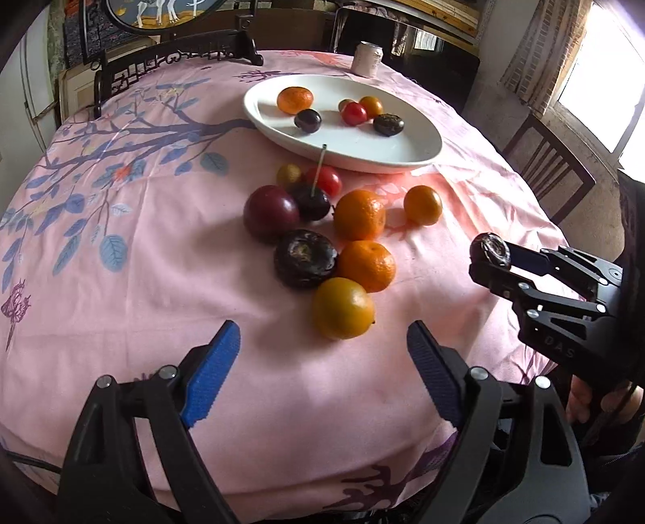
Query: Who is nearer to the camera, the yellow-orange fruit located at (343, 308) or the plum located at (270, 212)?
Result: The yellow-orange fruit, I think.
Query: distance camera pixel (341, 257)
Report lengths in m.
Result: It's 0.158 meters away.
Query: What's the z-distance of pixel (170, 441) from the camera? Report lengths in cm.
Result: The depth is 4.1 centimeters.
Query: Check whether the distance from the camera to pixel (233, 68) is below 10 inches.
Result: no
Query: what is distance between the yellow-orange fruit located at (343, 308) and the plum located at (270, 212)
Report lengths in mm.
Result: Around 77 millimeters.
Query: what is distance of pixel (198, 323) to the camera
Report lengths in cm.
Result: I'd say 13.5 centimeters.
